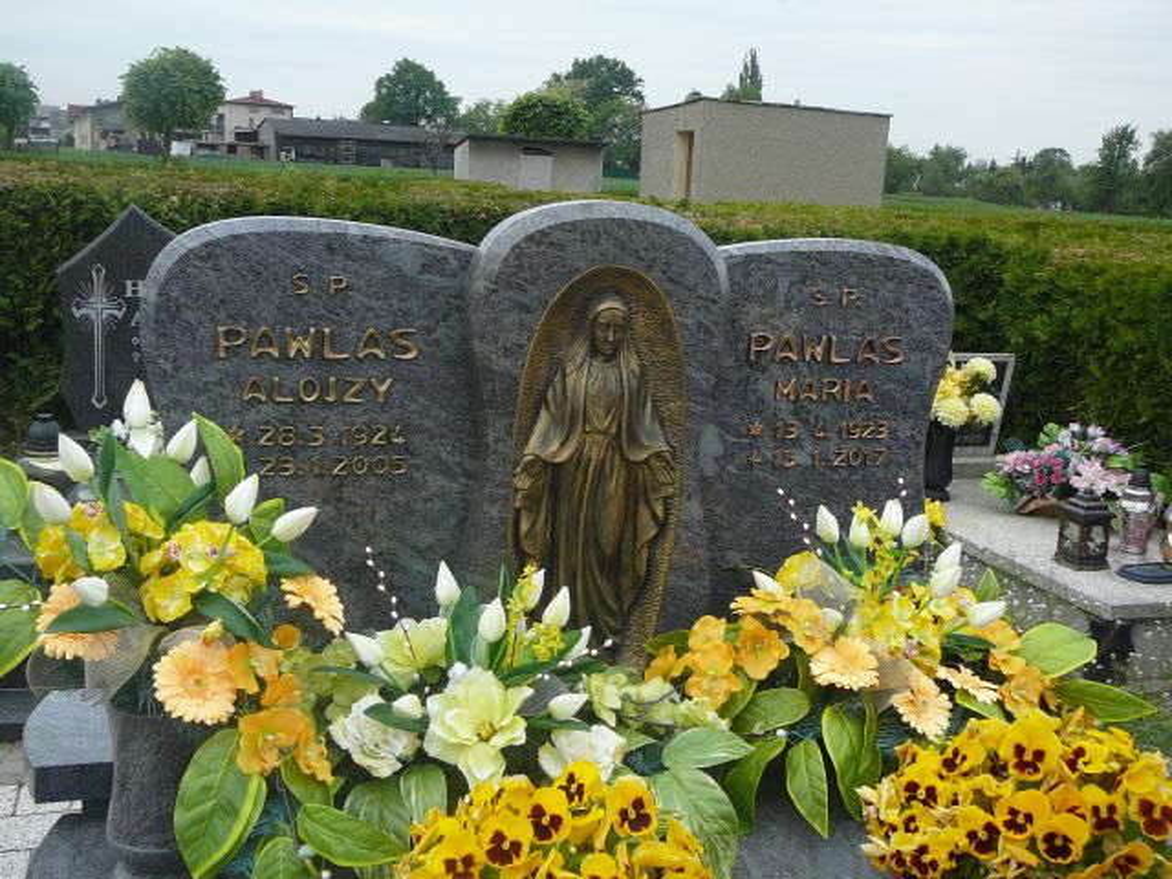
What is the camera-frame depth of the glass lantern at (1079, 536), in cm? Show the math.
Edges: (1083, 491), (1083, 571)
True size across the line of sight: about 26.9 cm
Size in the image = 571 - 491 = 80 px
Focal length: about 1320 px
Distance = focal length * true size / size in the image = 1320 * 26.9 / 80 = 443.9 cm
